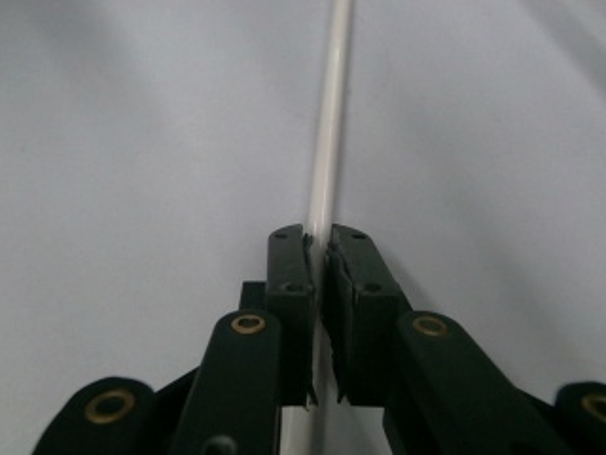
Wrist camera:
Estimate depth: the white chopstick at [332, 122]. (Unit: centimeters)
12.3 centimeters
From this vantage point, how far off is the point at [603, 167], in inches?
4.7 inches
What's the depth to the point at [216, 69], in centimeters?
12.8 centimeters
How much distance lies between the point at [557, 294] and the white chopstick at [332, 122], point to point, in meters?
0.076 meters
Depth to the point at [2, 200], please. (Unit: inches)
4.7 inches
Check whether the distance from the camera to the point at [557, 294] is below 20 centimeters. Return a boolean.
True
